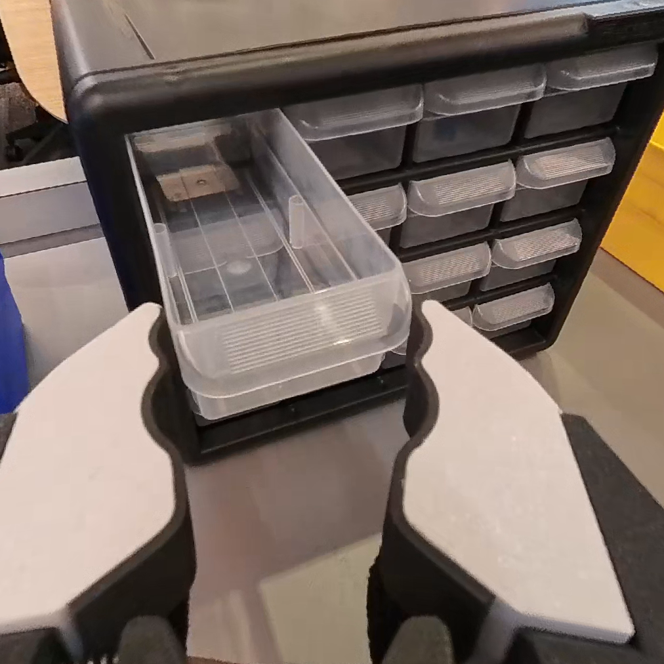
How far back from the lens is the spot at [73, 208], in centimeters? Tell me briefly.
Relative to the camera, the spot at [73, 208] sits at a depth of 51.0 cm.
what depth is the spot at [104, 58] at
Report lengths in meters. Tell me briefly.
In camera coordinates, the spot at [104, 58] has a depth of 0.176 m.
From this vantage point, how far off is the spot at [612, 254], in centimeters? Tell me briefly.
The range from the camera to the spot at [612, 254] is 47.3 cm.
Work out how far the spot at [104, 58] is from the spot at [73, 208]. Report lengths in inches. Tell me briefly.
The distance of the spot at [104, 58] from the spot at [73, 208] is about 15.0 in.
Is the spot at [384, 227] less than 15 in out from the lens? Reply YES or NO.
YES
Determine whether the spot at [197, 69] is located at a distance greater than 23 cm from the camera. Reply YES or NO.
NO
